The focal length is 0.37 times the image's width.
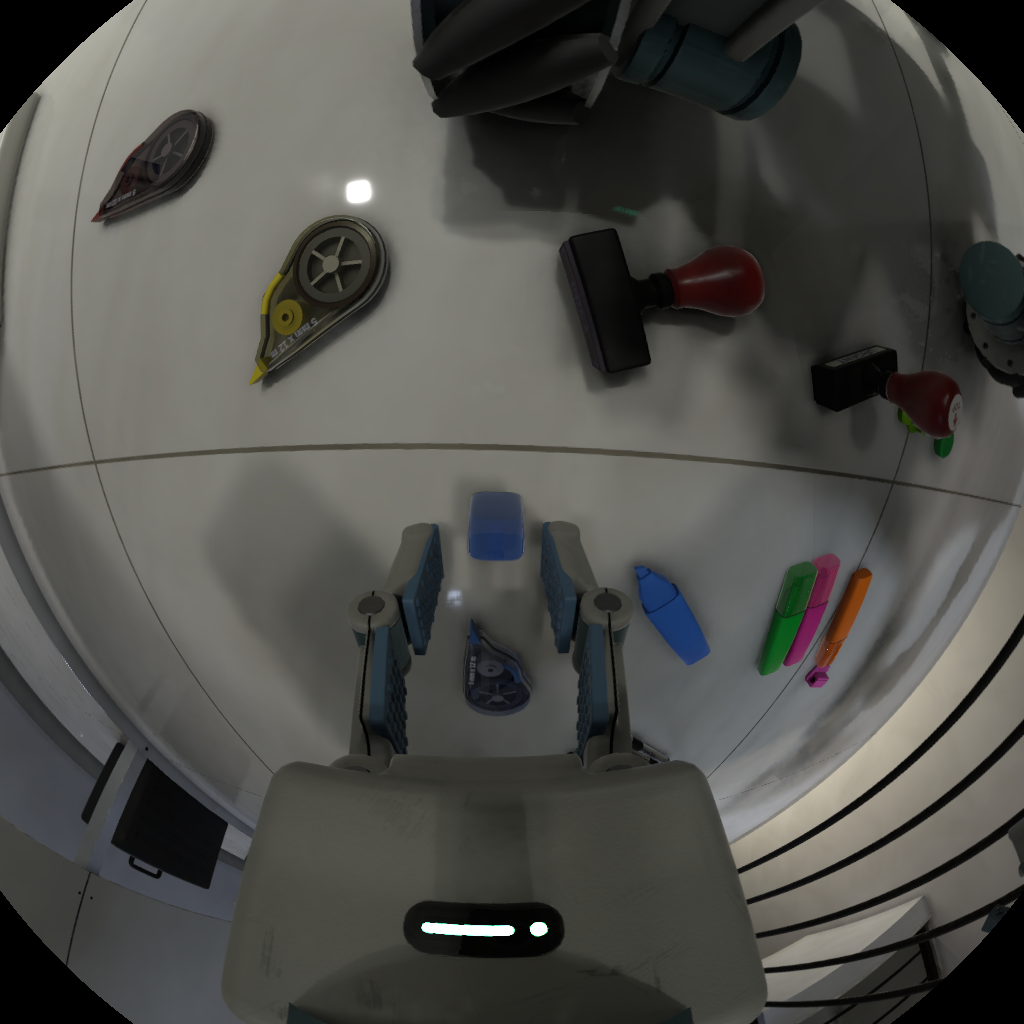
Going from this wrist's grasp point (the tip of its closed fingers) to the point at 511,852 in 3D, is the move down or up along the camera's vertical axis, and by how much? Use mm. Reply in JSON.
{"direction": "down", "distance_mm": 23}

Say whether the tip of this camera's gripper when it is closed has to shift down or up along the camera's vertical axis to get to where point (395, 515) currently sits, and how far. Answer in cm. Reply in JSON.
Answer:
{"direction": "up", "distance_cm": 1.9}

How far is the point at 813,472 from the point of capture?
0.185 m

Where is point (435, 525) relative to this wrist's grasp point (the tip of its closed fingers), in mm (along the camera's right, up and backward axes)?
(-21, 16, -5)

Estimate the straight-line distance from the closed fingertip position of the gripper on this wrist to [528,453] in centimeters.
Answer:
6.6

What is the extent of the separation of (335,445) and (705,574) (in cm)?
22.2

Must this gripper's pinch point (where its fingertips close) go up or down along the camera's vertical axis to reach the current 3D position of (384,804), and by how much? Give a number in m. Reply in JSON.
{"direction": "down", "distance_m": 0.020}

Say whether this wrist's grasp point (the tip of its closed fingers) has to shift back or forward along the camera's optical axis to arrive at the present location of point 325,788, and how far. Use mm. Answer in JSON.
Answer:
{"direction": "back", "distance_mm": 93}

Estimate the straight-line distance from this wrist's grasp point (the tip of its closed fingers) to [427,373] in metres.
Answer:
0.089

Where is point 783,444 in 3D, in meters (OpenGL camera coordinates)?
(0.153, 0.038, -0.176)

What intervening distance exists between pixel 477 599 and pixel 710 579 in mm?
145

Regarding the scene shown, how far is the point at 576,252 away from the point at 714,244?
0.253 feet

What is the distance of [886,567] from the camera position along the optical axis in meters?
0.231

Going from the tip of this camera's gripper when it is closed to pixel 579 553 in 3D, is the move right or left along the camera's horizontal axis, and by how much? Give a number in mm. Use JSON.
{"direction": "right", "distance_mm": 29}

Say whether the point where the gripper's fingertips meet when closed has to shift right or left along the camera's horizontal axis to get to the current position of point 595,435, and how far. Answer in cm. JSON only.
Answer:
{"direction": "right", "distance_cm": 4.6}

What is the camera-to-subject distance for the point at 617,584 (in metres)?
0.215

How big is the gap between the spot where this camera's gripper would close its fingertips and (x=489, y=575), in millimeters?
75

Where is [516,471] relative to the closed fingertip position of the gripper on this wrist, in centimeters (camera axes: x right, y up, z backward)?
(1.0, 4.0, -4.6)

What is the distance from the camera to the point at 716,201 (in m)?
0.118

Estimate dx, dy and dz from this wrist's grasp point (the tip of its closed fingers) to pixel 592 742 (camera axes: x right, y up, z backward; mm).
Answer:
(25, -28, 64)
